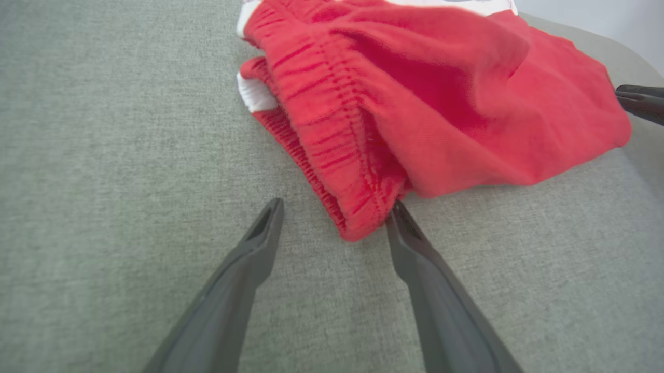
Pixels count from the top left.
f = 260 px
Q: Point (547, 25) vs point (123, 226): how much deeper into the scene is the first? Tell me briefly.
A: by 184 mm
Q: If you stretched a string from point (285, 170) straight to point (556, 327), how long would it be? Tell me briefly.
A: approx 137 mm
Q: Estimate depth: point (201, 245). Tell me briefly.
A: Close to 87 mm.
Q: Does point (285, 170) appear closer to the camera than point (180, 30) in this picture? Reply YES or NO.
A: YES
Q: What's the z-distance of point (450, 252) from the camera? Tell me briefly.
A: 105 mm from the camera.
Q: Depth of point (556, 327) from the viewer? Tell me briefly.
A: Estimated at 105 mm.
